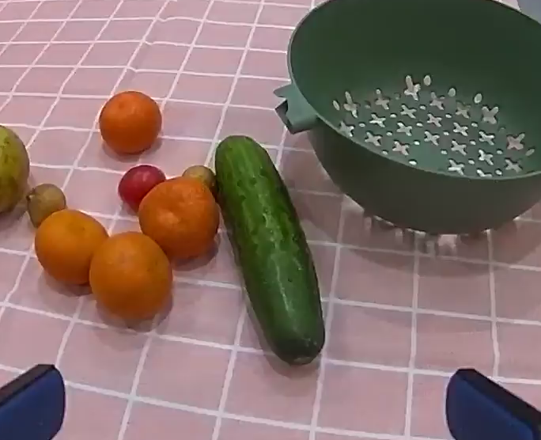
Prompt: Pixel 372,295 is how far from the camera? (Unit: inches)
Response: approx. 12.7 inches

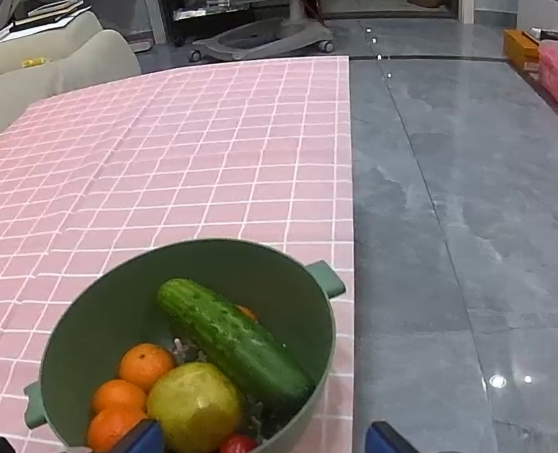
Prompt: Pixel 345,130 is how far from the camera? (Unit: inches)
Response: approx. 26.4 inches

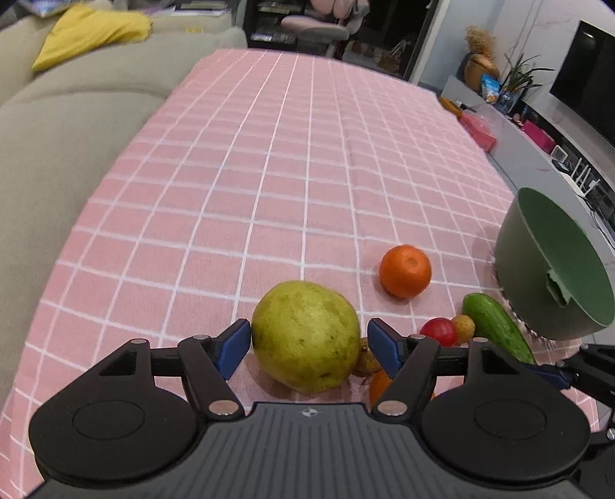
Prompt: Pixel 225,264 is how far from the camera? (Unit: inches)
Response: approx. 8.4 inches

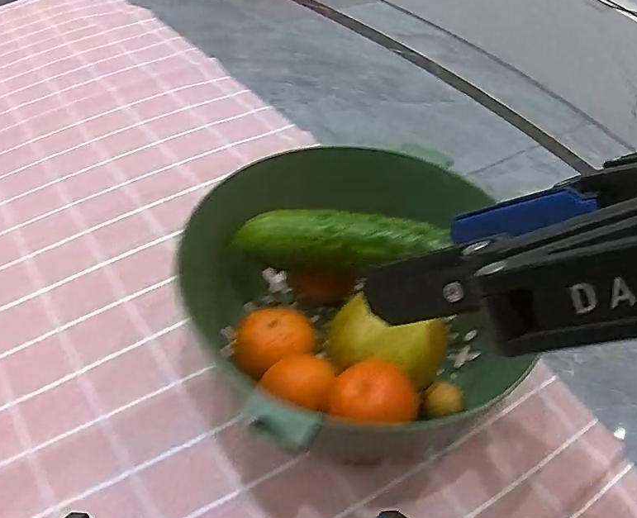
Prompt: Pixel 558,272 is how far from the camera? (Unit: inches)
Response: approx. 4.6 inches

